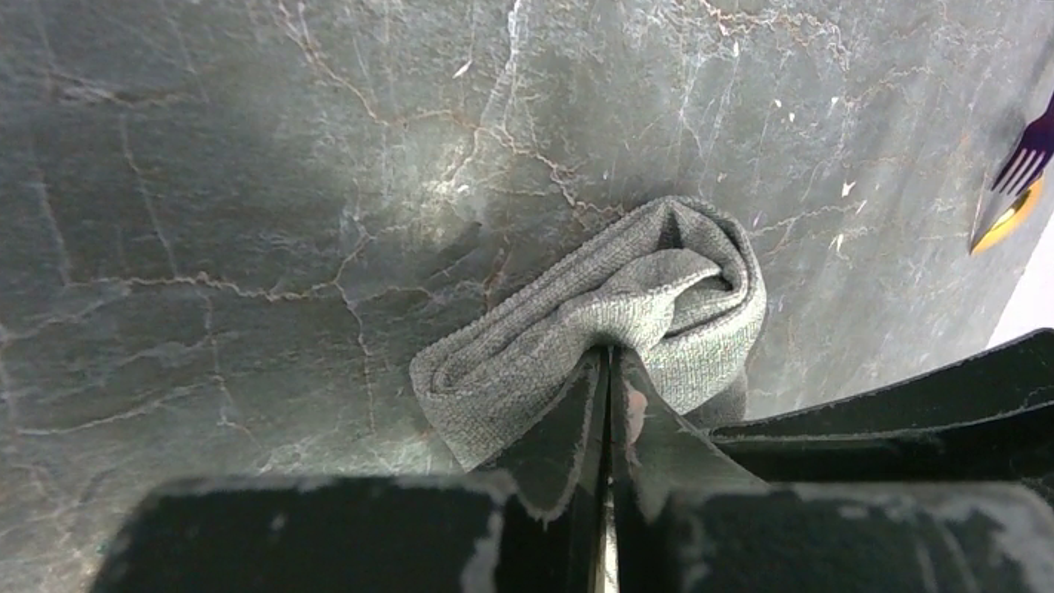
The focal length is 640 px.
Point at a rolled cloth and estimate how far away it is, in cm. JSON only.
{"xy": [630, 298], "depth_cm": 13.5}
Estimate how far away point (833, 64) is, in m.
0.196
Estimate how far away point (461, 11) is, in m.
0.100
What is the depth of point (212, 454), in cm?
9.9
